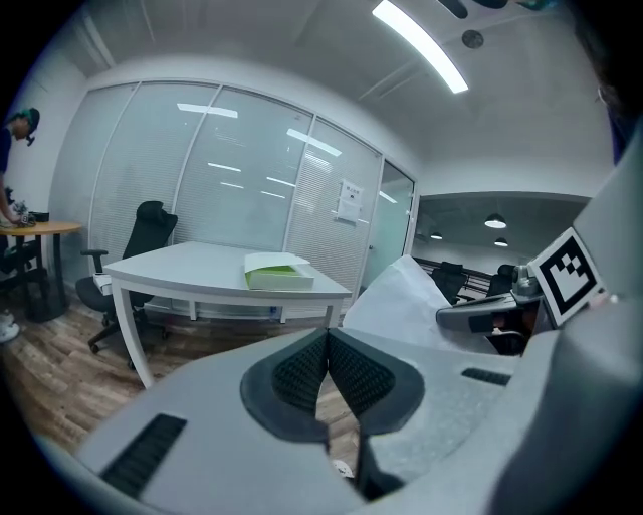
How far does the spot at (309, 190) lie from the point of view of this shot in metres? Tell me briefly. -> Maybe 1.55 metres.
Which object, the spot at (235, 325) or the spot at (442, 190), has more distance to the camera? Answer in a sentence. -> The spot at (442, 190) is further.
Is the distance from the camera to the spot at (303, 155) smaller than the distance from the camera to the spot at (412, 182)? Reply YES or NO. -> YES.
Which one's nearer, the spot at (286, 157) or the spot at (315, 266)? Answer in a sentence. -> The spot at (286, 157) is in front.
